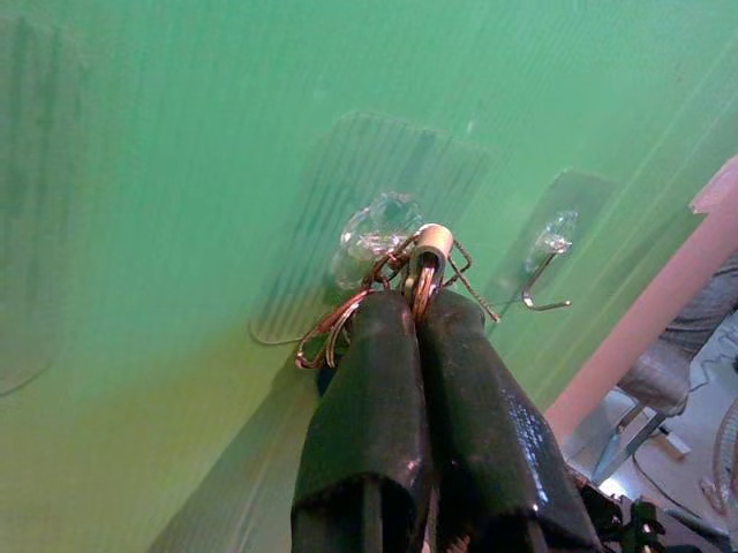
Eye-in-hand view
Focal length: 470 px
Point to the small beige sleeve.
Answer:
(432, 248)
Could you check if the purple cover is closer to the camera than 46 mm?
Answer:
Can't see any purple cover.
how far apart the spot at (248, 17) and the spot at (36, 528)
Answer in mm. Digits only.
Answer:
108
